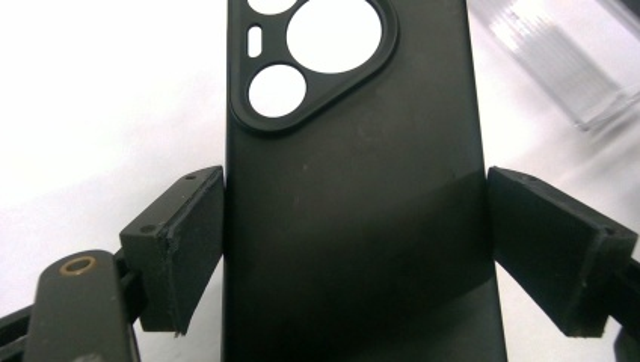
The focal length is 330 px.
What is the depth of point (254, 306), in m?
0.091
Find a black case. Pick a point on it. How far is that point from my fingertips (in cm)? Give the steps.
Where the fingertips would meet: at (349, 186), depth ≈ 11.2 cm
Black case: at (361, 272), depth ≈ 9.0 cm
Forward = object depth − fingertip depth = 9.0 − 11.2 = -2.2 cm
Right of the fingertips ≈ 0.1 cm
Down from the fingertips ≈ 2.3 cm
Distance = √(forward² + right² + down²) = √((-2.2)² + 0.1² + 2.3²) = 3.2 cm
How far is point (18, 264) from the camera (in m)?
0.142
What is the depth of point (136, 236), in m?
0.063
